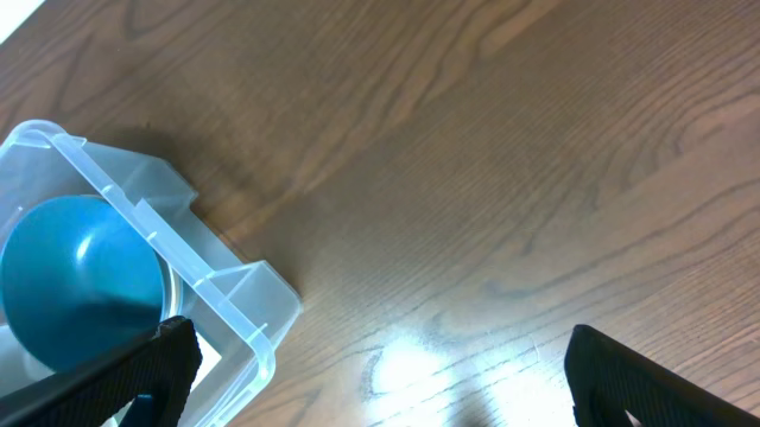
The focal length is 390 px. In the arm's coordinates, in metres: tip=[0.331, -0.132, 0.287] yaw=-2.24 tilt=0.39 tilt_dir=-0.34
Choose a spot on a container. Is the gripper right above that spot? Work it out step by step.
Container: at (241, 304)
Going straight down, the gripper lands at: (418, 230)
Gap right in the image ~ -0.141 m
Gap up in the image ~ -0.054 m
Image right, in the arm's axes = (cos(yaw), sin(yaw)) = (cos(-2.24), sin(-2.24)) = (-0.620, -0.784)
Image up, in the arm's axes = (-sin(yaw), cos(yaw)) = (0.784, -0.620)
Move = gap right * image right + gap up * image up = -0.141 * (-0.620, -0.784) + (-0.054) * (0.784, -0.620) = (0.045, 0.144) m
New position = tip + move = (0.331, -0.132) + (0.045, 0.144) = (0.376, 0.012) m
Length of the move = sqrt(0.045**2 + 0.144**2) = 0.151 m
Lined up (within 0.02 m)? 0.151 >= 0.02, so no
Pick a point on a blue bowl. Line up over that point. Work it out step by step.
Blue bowl: at (80, 267)
Going straight down, the gripper lands at: (418, 230)
Gap right in the image ~ -0.354 m
Gap up in the image ~ -0.042 m
Image right, in the arm's axes = (cos(yaw), sin(yaw)) = (cos(-2.24), sin(-2.24)) = (-0.620, -0.784)
Image up, in the arm's axes = (-sin(yaw), cos(yaw)) = (0.784, -0.620)
Move = gap right * image right + gap up * image up = -0.354 * (-0.620, -0.784) + (-0.042) * (0.784, -0.620) = (0.187, 0.304) m
New position = tip + move = (0.331, -0.132) + (0.187, 0.304) = (0.518, 0.172) m
Length of the move = sqrt(0.187**2 + 0.304**2) = 0.357 m
Already lined up (within 0.02 m)? 0.357 >= 0.02, so no
